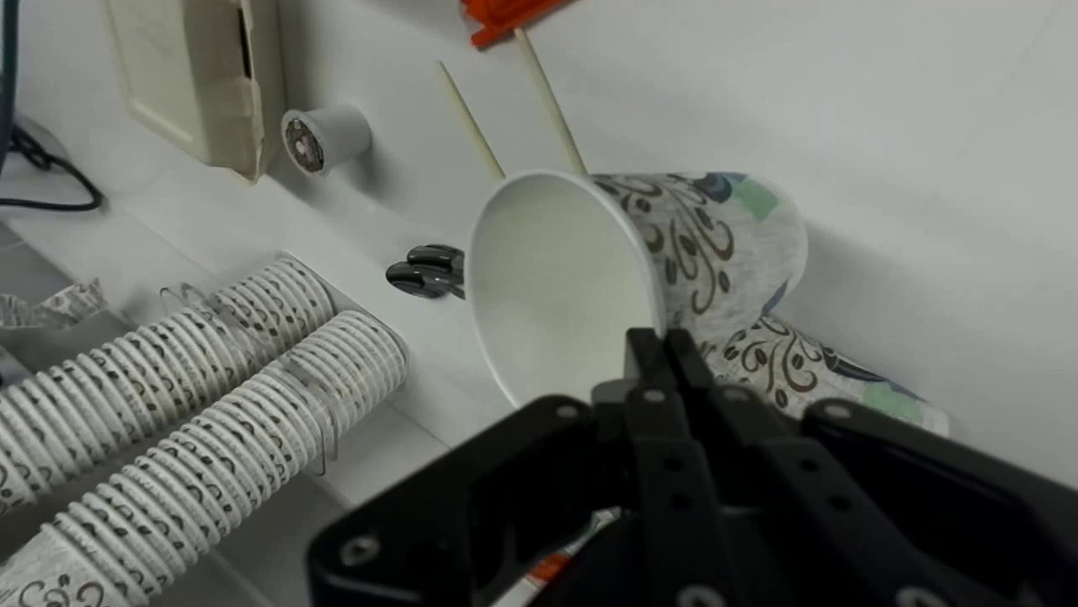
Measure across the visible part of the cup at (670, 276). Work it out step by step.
True span ≈ 13.6 cm
Opposite edges: (468, 292), (803, 267)
Span in the image = √((803 − 468)² + (292 − 267)²) = 336 px
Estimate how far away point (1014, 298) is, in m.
0.269
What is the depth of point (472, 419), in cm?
57.5
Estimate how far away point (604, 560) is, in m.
0.086
